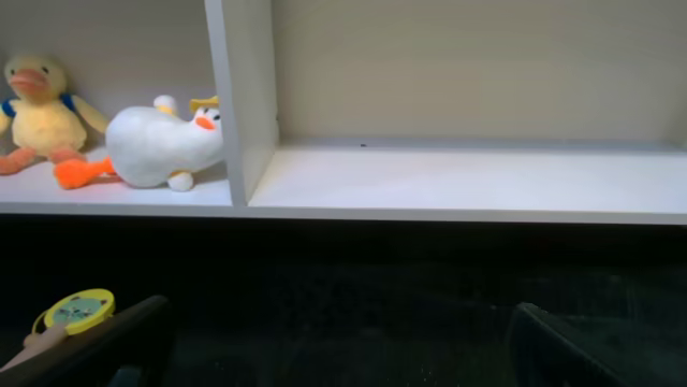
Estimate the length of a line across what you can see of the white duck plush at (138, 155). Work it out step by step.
Real size ≈ 7.2 cm
Edge pixels: (138, 186), (139, 107)
Size in pixels = √((139 − 138)² + (186 − 107)²) = 79 px
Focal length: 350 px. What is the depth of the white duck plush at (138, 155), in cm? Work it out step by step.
Depth = focal length × real size ÷ size in pixels = 350 × 7.2 ÷ 79 = 31.9 cm
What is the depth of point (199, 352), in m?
0.276
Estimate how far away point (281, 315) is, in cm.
30.8
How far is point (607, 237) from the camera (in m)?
0.362
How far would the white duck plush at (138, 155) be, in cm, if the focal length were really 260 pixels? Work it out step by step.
Depth = focal length × real size ÷ size in pixels = 260 × 7.2 ÷ 79 = 23.7 cm
